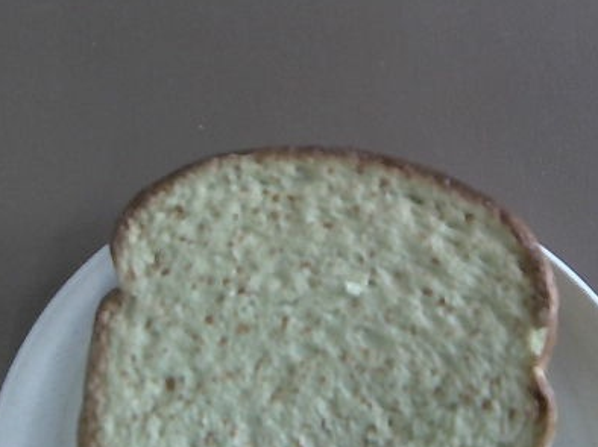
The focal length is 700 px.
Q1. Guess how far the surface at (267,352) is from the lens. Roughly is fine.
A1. 18 centimeters.

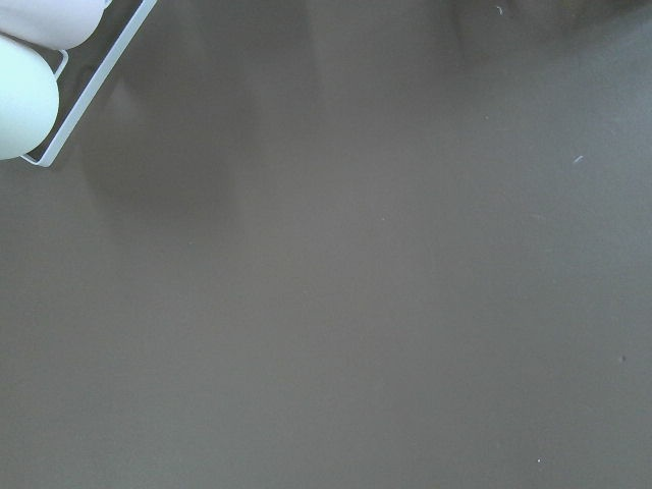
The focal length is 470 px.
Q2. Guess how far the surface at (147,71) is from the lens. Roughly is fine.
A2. 38 centimeters.

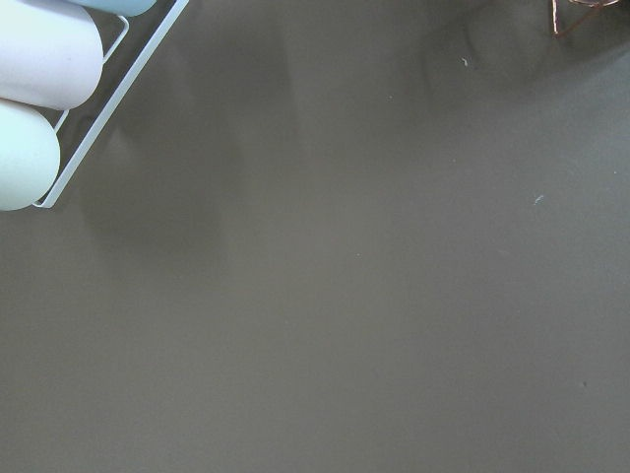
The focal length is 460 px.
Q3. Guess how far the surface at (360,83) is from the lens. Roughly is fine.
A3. 41 centimeters.

